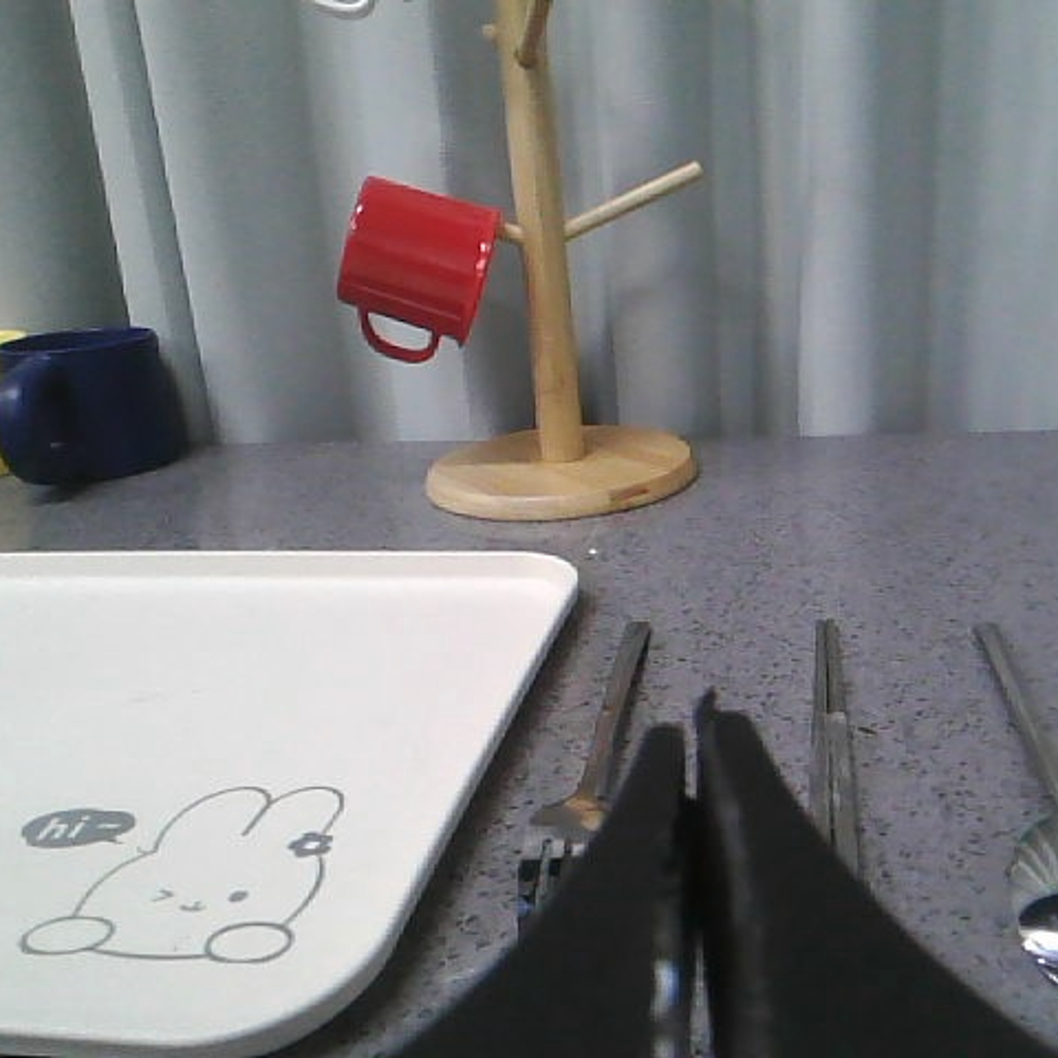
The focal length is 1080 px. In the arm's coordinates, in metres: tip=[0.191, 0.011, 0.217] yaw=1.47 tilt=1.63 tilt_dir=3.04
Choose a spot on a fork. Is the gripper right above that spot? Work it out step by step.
Fork: pixel (613, 706)
Spot straight below the gripper: below the picture
Offset right in the picture ≈ -0.033 m
Offset up in the picture ≈ 0.220 m
Picture right, in the arm's axes = (cos(yaw), sin(yaw)) = (cos(1.47), sin(1.47)) = (0.101, 0.995)
Picture up, in the arm's axes = (-sin(yaw), cos(yaw)) = (-0.995, 0.101)
Move = offset right · picture right + offset up · picture up = -0.033 · (0.101, 0.995) + 0.220 · (-0.995, 0.101) = (-0.222, -0.011) m
Goal = tip + move = (0.191, 0.011) + (-0.222, -0.011) = (-0.031, 0.000) m
Distance to move = √((-0.222)² + (-0.011)²) = 0.222 m
Lined up (within 0.02 m)? 0.222 ≥ 0.02, so no
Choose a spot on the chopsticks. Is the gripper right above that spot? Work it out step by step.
Chopsticks: pixel (829, 706)
Spot straight below the gripper: below the picture
Offset right in the picture ≈ 0.037 m
Offset up in the picture ≈ 0.216 m
Picture right, in the arm's axes = (cos(yaw), sin(yaw)) = (cos(1.47), sin(1.47)) = (0.101, 0.995)
Picture up, in the arm's axes = (-sin(yaw), cos(yaw)) = (-0.995, 0.101)
Move = offset right · picture right + offset up · picture up = 0.037 · (0.101, 0.995) + 0.216 · (-0.995, 0.101) = (-0.211, 0.059) m
Goal = tip + move = (0.191, 0.011) + (-0.211, 0.059) = (-0.020, 0.070) m
Distance to move = √((-0.211)² + 0.059²) = 0.219 m
Lined up (within 0.02 m)? 0.219 ≥ 0.02, so no
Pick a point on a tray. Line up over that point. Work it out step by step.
Tray: pixel (267, 662)
Spot straight below the gripper: below the picture
Offset right in the picture ≈ -0.164 m
Offset up in the picture ≈ 0.264 m
Picture right, in the arm's axes = (cos(yaw), sin(yaw)) = (cos(1.47), sin(1.47)) = (0.101, 0.995)
Picture up, in the arm's axes = (-sin(yaw), cos(yaw)) = (-0.995, 0.101)
Move = offset right · picture right + offset up · picture up = -0.164 · (0.101, 0.995) + 0.264 · (-0.995, 0.101) = (-0.279, -0.137) m
Goal = tip + move = (0.191, 0.011) + (-0.279, -0.137) = (-0.088, -0.126) m
Distance to move = √((-0.279)² + (-0.137)²) = 0.311 m
Lined up already (within 0.02 m)? 0.311 ≥ 0.02, so no
